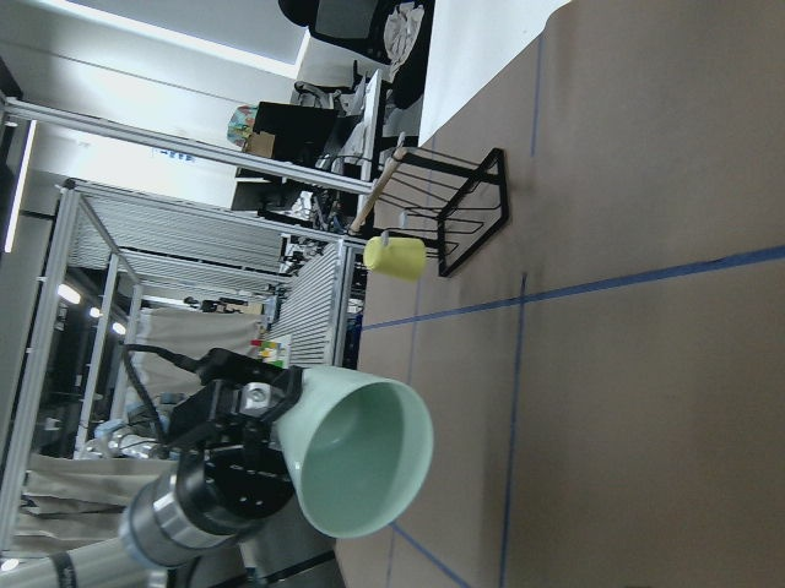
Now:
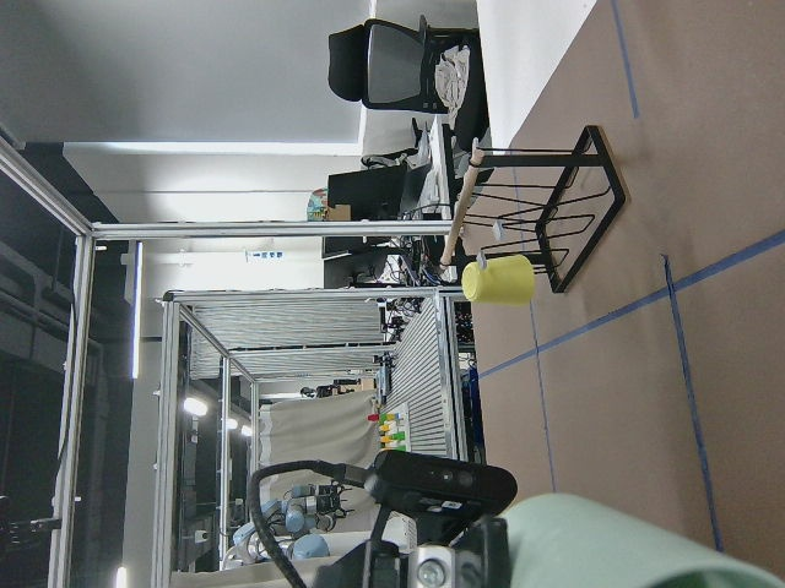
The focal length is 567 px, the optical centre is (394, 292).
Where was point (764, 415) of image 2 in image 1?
[556, 408]
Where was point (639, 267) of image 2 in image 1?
[505, 276]
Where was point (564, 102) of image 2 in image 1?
[485, 117]
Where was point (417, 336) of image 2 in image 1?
[315, 275]
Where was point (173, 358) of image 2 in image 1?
[64, 247]
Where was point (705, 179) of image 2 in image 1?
[564, 225]
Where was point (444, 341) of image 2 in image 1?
[339, 286]
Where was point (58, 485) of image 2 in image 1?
out of view
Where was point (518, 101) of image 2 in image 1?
[452, 89]
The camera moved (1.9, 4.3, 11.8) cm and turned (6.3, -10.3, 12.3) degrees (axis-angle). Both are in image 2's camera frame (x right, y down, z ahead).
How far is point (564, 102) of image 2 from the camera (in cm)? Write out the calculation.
Match in image 1: (485, 117)
Lens distortion: small
Without the rotation = (485, 117) rotated by (-6.3, 10.3, -12.3) degrees = (555, 151)
Disparity in y = 151 - 102 = 49 px
Pixels from centre = 151 - 292 = -141 px
Depth = (focal length * move down - pixels from centre * move ahead) / disparity = (567 * 4.3 - (-141) * 11.8) / 49 = (2438.1 - (-1663.8)) / 49 = 4101.9 / 49 = 83.7 cm
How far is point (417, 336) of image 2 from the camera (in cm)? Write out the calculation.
Match in image 1: (315, 275)
Lens distortion: small
Without the rotation = (315, 275) rotated by (-6.3, 10.3, -12.3) degrees = (422, 343)
Disparity in y = 343 - 336 = 7 px, too small to triangulate
Estimated depth: about 242.0 cm
